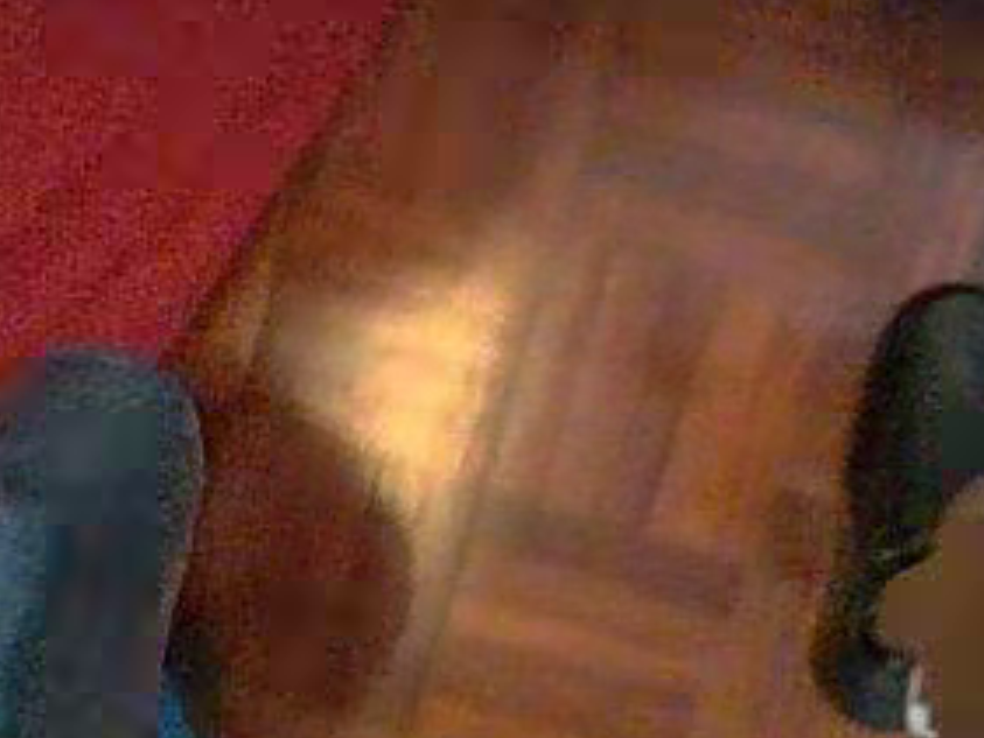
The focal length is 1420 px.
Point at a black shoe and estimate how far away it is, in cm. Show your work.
Location: (950, 375)
Endpoints: (841, 711), (979, 289)
Size in the image = √((979 - 841)² + (711 - 289)²) = 444 px
Actual size ≈ 19.8 cm
Depth = focal length · actual size / size in the image = 1420 · 19.8 / 444 = 63.3 cm
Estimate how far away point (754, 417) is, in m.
0.642
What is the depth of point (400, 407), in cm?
66.2
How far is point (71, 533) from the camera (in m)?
0.074
